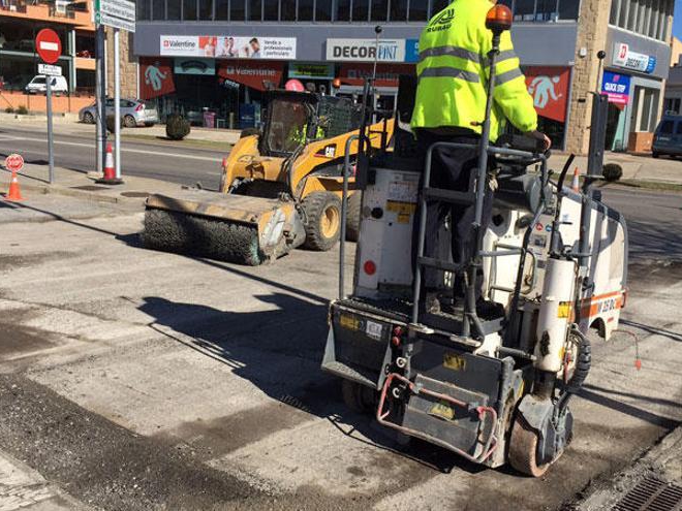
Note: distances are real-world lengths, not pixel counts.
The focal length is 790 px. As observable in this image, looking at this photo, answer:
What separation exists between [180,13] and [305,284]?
125 feet

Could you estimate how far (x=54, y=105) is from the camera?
1857 inches

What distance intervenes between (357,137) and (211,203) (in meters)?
5.30

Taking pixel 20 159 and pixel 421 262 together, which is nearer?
pixel 421 262

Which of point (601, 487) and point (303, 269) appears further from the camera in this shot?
point (303, 269)

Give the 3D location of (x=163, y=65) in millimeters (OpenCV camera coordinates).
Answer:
(-10122, -10861, 45386)

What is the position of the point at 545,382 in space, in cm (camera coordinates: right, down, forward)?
(125, 78, 483)

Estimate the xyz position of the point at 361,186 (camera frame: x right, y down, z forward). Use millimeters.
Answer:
(139, -476, 5444)

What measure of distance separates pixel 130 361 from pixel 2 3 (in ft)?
191

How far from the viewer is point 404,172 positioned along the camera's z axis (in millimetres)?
5311

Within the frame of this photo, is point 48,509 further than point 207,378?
No

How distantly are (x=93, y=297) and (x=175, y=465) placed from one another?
412 centimetres

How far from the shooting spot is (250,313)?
8247 millimetres

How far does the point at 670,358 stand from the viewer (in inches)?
295

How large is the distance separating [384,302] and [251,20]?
3920 centimetres

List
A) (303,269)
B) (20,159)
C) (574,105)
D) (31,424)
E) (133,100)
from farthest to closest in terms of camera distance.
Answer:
1. (133,100)
2. (574,105)
3. (20,159)
4. (303,269)
5. (31,424)

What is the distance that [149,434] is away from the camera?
205 inches

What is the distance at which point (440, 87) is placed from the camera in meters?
4.86

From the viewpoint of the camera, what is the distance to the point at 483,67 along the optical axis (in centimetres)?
474

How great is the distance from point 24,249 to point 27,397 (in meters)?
5.73

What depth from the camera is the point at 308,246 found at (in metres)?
11.7

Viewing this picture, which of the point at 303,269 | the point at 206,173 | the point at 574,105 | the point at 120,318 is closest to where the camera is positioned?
the point at 120,318

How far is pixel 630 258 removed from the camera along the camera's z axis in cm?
1245
